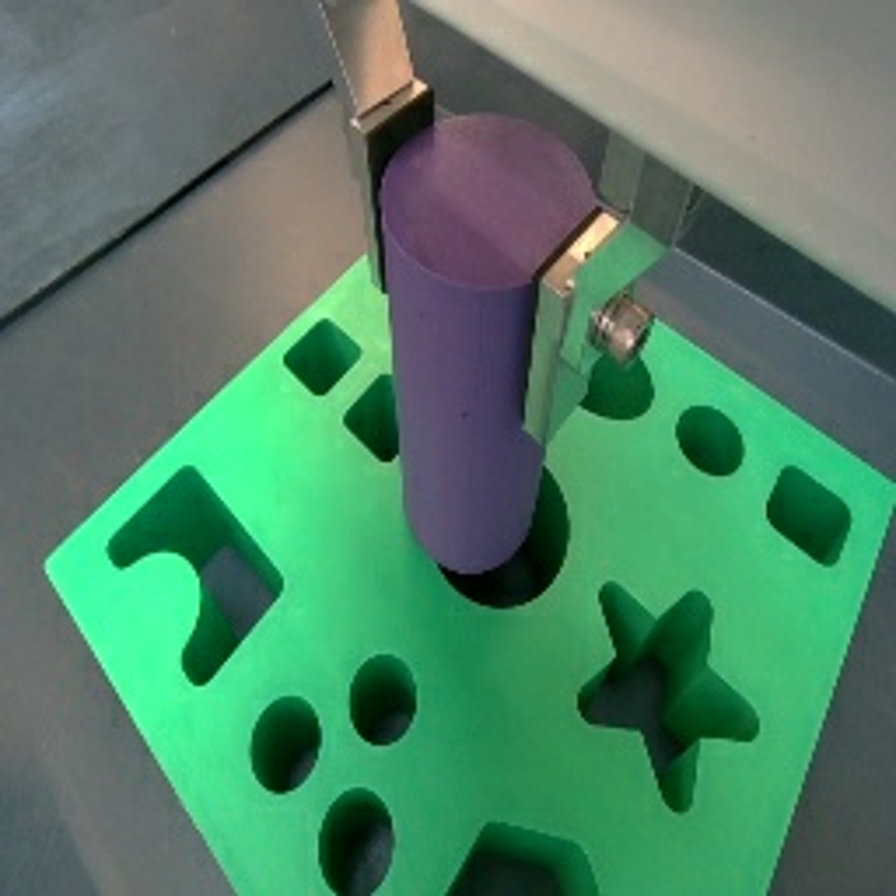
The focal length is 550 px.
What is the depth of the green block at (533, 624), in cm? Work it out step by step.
Actual size ≈ 26.4 cm
Opposite edges: (76, 534), (835, 684)
Apparent size = sqrt((835 - 76)^2 + (684 - 534)^2) = 774 px
Depth = focal length * actual size / apparent size = 550 * 26.4 / 774 = 18.8 cm
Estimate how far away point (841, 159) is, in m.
0.06
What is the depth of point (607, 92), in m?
0.08
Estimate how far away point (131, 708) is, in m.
0.17
